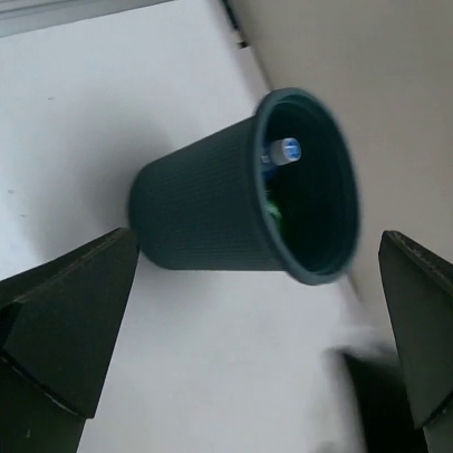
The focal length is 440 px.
L/R offset to the dark teal bin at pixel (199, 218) from the tips?
left 7.6 cm
Am I to the right of the blue-capped bottle, meaning I should slide left? True or false?
false
how far is the blue-capped bottle in front of gripper along the direction its pointing
approx. 29.3 cm
